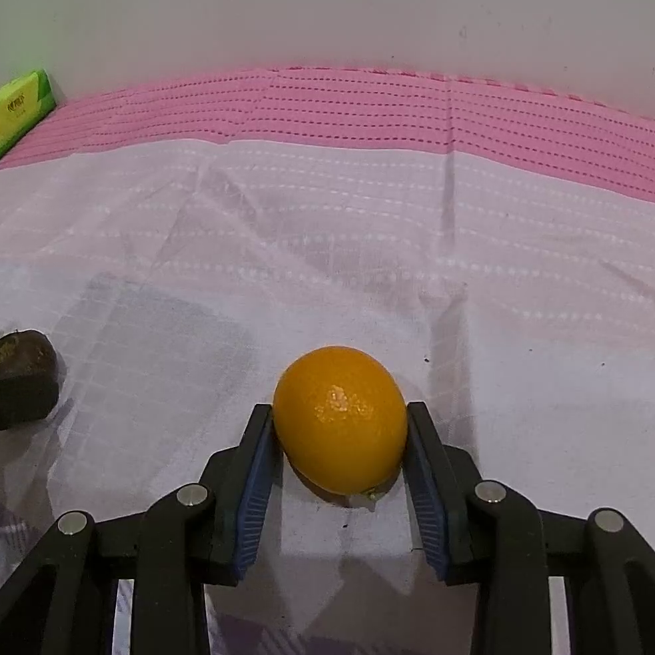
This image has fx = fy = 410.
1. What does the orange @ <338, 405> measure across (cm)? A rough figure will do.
3 centimeters or so.
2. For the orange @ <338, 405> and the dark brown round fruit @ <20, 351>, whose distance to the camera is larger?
the dark brown round fruit
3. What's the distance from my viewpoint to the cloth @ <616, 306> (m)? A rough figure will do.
The camera is 0.15 meters from the cloth @ <616, 306>.
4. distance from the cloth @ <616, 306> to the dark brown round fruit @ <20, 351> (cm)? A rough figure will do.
~24 centimeters
